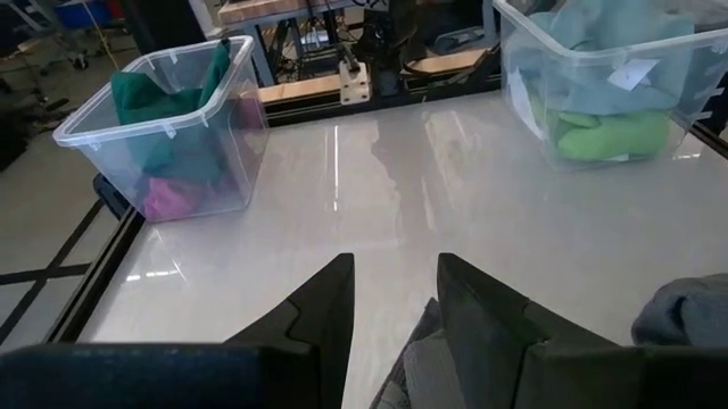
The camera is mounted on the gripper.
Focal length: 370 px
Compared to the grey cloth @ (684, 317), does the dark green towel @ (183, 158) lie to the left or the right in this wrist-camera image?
left

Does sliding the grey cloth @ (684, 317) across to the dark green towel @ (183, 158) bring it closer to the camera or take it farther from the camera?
farther

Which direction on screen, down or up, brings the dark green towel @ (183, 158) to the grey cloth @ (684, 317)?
down

